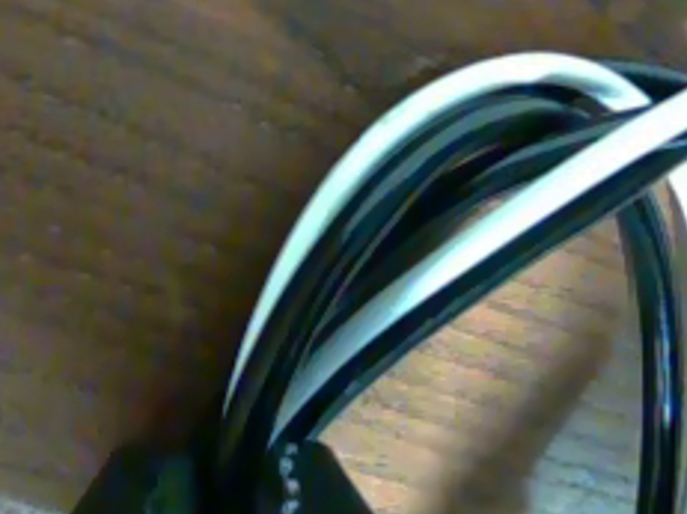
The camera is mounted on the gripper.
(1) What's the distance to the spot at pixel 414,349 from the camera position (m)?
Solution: About 0.109 m
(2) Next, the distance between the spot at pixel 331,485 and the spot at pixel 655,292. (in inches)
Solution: About 2.2 in
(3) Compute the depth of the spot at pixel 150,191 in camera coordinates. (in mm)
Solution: About 86 mm
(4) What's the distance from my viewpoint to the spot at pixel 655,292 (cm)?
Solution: About 12.1 cm
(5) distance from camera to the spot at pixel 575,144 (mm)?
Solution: About 97 mm
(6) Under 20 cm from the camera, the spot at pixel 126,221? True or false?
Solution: True
